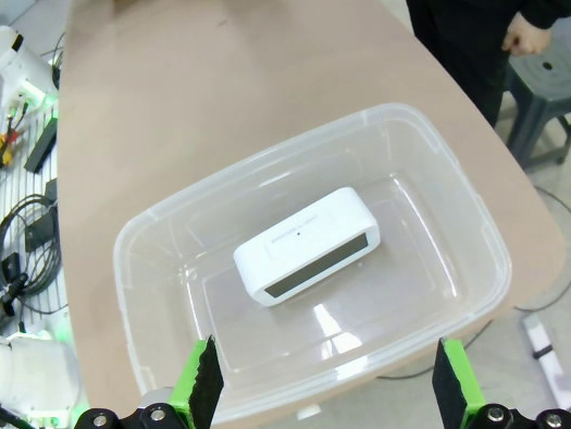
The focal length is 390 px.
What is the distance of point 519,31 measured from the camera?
553 mm

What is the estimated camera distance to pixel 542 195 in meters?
1.23

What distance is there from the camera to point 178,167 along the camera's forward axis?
1.702 feet

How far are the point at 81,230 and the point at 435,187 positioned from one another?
47.6cm

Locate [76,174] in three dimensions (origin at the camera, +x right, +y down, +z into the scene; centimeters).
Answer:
(-33.7, -6.7, 57.5)

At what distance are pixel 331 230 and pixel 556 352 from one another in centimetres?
116.5

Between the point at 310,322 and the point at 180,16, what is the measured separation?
60.6 centimetres

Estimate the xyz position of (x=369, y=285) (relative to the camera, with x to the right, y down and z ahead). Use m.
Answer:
(0.085, 0.073, 0.393)

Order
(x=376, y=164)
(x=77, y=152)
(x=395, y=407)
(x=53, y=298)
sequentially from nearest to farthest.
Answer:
1. (x=376, y=164)
2. (x=77, y=152)
3. (x=53, y=298)
4. (x=395, y=407)

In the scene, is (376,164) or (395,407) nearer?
(376,164)

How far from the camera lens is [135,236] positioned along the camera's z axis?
373 mm

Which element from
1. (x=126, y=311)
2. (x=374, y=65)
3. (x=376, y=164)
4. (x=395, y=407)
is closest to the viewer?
(x=126, y=311)

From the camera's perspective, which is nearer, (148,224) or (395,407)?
(148,224)

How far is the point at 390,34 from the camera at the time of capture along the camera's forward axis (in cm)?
52.1

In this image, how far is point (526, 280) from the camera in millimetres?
350

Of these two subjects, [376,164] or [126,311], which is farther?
[376,164]

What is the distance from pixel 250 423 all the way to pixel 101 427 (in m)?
0.31

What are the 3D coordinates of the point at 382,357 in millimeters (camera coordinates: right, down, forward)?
(70, 104, 270)

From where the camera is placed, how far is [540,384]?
100.0cm

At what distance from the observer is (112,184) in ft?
1.78

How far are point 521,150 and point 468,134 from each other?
0.94m

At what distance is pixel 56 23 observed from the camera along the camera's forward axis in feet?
8.82

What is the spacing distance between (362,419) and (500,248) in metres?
1.05
